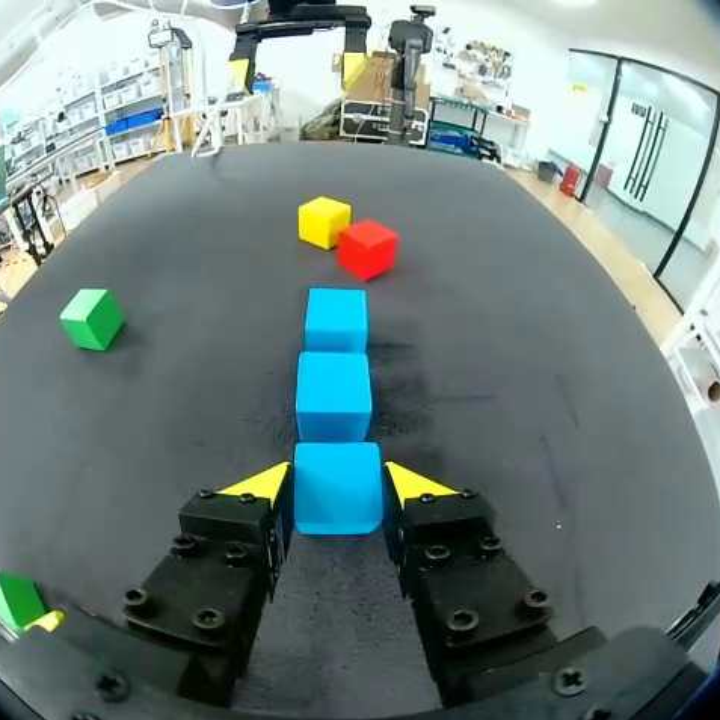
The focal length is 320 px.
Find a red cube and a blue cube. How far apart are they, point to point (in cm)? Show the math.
Red cube: pixel (367, 245), depth: about 20.4 cm
Blue cube: pixel (337, 328), depth: about 14.9 cm
Gap across the image: about 6.2 cm
Depth gap = 20.4 - 14.9 = 5.5 cm
Straight-line distance = sqrt(gap across the image^2 + depth gap^2) = sqrt(6.2^2 + 5.5^2) = 8.3 cm
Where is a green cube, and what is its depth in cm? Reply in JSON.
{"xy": [92, 316], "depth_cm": 15.2}
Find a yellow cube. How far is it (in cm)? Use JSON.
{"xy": [325, 218], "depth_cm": 22.7}
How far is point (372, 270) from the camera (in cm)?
21.9
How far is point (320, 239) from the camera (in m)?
0.241
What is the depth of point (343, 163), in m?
0.400
